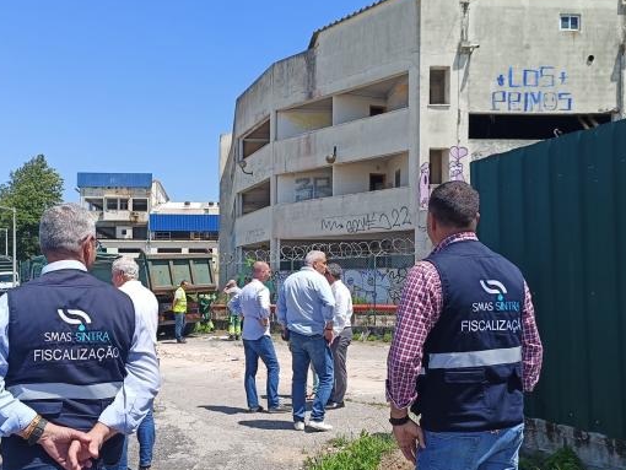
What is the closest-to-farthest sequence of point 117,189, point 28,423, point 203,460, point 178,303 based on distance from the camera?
point 28,423
point 203,460
point 178,303
point 117,189

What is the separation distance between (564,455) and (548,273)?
145cm

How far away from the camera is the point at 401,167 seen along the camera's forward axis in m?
30.8

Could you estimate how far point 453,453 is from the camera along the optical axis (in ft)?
8.97

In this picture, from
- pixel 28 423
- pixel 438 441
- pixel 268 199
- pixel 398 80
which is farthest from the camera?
pixel 268 199

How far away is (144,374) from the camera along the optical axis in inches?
103

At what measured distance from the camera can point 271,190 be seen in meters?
34.7

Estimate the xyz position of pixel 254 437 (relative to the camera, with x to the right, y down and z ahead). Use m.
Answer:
(-0.62, 2.18, 7.16)

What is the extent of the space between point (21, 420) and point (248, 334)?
20.1ft

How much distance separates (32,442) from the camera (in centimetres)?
227

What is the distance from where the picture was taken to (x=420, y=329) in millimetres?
2782

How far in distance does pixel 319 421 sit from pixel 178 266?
44.3 ft

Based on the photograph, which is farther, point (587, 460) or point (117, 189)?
point (117, 189)

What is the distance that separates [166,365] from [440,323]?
11745 millimetres

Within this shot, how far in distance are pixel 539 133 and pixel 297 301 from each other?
25.3 metres

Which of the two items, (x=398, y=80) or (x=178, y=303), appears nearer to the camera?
(x=178, y=303)

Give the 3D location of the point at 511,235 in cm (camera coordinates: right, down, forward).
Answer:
(174, 1, 623)

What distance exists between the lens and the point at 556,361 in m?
5.63

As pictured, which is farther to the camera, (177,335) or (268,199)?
(268,199)

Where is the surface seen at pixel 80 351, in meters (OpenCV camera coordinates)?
(-0.85, 0.43, 2.40)

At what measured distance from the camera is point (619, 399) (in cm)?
510

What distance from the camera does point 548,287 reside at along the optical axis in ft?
18.9

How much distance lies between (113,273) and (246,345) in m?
3.13
